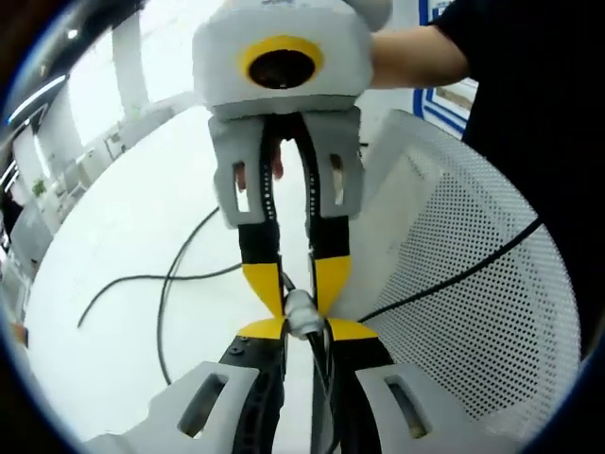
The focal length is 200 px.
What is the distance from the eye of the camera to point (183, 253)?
31.6 cm

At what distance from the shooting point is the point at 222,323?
9.31 inches

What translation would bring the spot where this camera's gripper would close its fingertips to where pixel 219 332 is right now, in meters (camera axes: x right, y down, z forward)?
(-0.120, 0.081, 0.112)

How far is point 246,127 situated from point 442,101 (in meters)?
1.879

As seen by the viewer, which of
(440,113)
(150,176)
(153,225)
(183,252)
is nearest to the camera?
(183,252)

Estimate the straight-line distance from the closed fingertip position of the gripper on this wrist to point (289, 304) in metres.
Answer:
0.018

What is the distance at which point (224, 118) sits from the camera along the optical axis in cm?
8.7

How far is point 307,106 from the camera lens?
8.6 cm

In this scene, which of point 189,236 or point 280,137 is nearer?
point 280,137

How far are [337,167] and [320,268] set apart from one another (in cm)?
5.5

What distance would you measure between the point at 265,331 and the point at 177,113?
273.3 cm

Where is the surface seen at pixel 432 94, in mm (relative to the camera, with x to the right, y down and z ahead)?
(1181, -1259, 1262)

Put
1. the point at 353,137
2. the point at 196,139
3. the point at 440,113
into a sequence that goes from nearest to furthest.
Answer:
the point at 353,137, the point at 196,139, the point at 440,113

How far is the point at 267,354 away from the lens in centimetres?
7.1

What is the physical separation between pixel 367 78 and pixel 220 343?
0.974ft

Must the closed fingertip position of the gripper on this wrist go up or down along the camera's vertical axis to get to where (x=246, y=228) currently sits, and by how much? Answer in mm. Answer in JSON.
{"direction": "up", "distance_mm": 59}

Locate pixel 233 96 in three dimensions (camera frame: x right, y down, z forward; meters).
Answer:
(-0.030, -0.055, 0.066)

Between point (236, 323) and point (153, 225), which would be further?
point (153, 225)

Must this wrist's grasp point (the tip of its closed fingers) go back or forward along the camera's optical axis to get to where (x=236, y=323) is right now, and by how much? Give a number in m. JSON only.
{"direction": "forward", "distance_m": 0.124}

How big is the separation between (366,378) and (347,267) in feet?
0.218

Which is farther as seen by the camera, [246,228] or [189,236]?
[189,236]

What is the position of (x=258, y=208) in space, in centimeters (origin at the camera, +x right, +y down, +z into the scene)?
(-2.5, -1.1, 10.3)

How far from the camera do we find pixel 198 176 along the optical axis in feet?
1.614

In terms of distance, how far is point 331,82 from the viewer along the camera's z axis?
6.4cm

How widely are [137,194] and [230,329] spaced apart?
21.28 inches

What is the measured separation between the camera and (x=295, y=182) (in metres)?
0.457

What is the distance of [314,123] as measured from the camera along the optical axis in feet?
0.308
